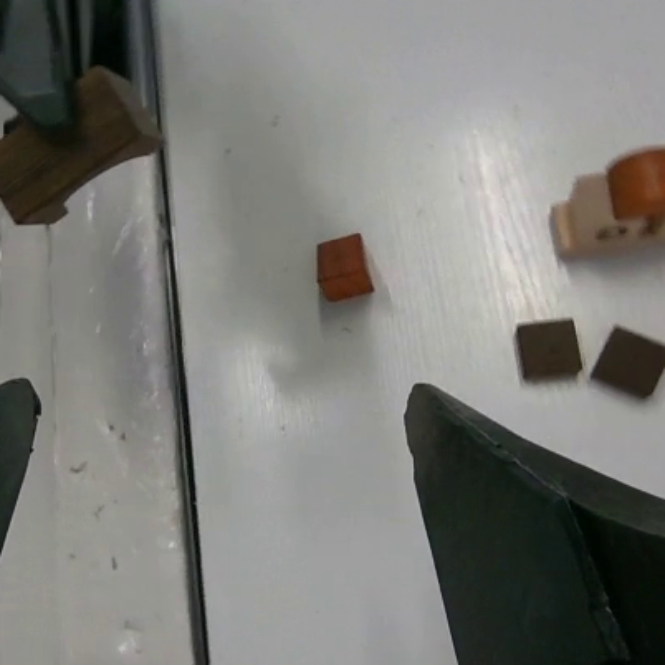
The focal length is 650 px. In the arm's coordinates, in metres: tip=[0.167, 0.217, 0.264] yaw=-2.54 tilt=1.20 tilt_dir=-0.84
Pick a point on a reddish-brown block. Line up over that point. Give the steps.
Reddish-brown block: at (344, 277)
Spot straight below the gripper: (376, 473)
Error right in the picture ≈ -0.008 m
Error up in the picture ≈ 0.114 m
Picture right, in the arm's axes = (cos(yaw), sin(yaw)) = (cos(-2.54), sin(-2.54)) = (-0.824, -0.566)
Picture up, in the arm's axes = (-sin(yaw), cos(yaw)) = (0.566, -0.824)
Move = error right * picture right + error up * picture up = -0.008 * (-0.824, -0.566) + 0.114 * (0.566, -0.824) = (0.071, -0.089) m
New position = tip + move = (0.167, 0.217) + (0.071, -0.089) = (0.238, 0.128) m
Length of the move = sqrt(0.071^2 + (-0.089)^2) = 0.114 m
Lined up already (within 0.02 m)? 0.114 >= 0.02, so no
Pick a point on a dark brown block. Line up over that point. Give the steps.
Dark brown block: at (631, 364)
Spot straight below the gripper: (376, 473)
Error right in the picture ≈ 0.139 m
Error up in the picture ≈ 0.052 m
Picture right, in the arm's axes = (cos(yaw), sin(yaw)) = (cos(-2.54), sin(-2.54)) = (-0.824, -0.566)
Picture up, in the arm's axes = (-sin(yaw), cos(yaw)) = (0.566, -0.824)
Move = error right * picture right + error up * picture up = 0.139 * (-0.824, -0.566) + 0.052 * (0.566, -0.824) = (-0.085, -0.122) m
New position = tip + move = (0.167, 0.217) + (-0.085, -0.122) = (0.082, 0.095) m
Length of the move = sqrt((-0.085)^2 + (-0.122)^2) = 0.149 m
Lined up already (within 0.02 m)? 0.149 >= 0.02, so no
